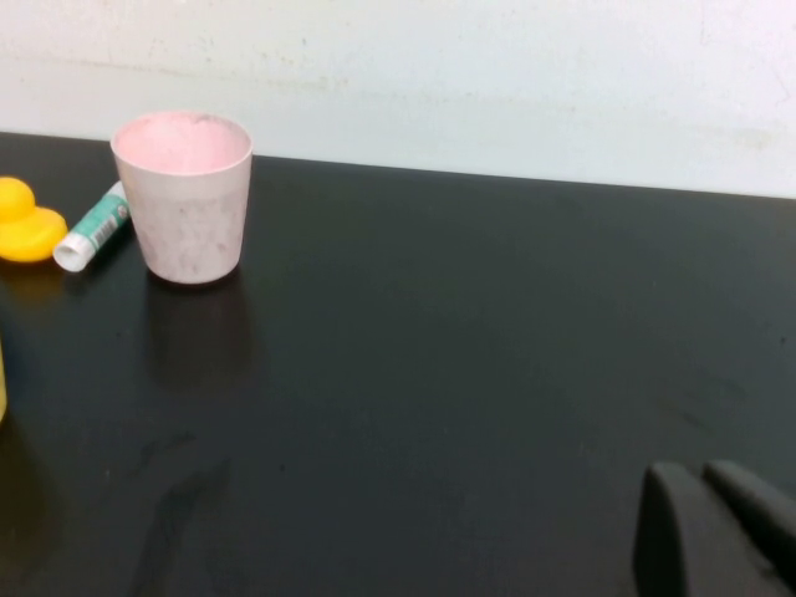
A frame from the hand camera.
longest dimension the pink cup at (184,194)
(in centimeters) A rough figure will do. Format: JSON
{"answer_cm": 11}
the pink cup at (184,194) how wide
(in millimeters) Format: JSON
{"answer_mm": 71}
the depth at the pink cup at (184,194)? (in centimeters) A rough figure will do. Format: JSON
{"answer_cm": 43}
